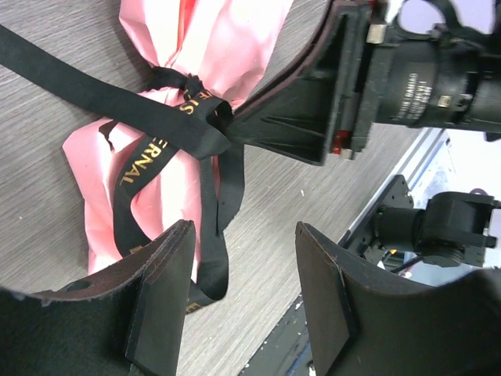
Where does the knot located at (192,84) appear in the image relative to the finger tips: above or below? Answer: In the image, the knot located at (192,84) is above the finger tips.
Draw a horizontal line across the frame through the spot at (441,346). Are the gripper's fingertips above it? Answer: Yes.
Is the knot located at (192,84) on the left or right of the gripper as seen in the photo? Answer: Left for the knot located at (192,84).
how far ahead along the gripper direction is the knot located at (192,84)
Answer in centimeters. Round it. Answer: The knot located at (192,84) is 12cm ahead.
